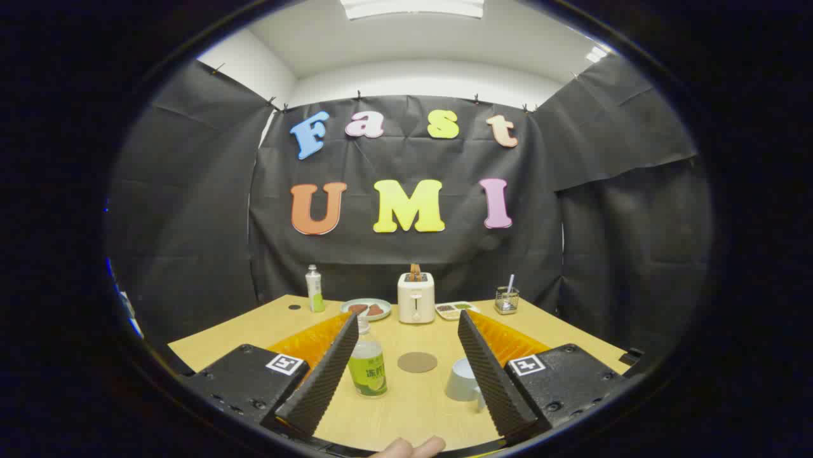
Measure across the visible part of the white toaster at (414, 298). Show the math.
Real size ≈ 12.1 cm
Edges: (397, 298), (434, 298)
Apparent size = 434 − 397 = 37 px
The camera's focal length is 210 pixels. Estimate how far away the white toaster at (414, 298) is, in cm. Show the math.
Depth = focal length × real size / apparent size = 210 × 12.1 / 37 = 68.7 cm
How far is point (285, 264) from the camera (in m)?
0.928
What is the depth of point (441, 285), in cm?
97.5
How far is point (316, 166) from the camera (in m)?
1.011
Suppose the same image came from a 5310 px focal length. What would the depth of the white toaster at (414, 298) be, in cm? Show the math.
Depth = focal length × real size / apparent size = 5310 × 12.1 / 37 = 1736.5 cm
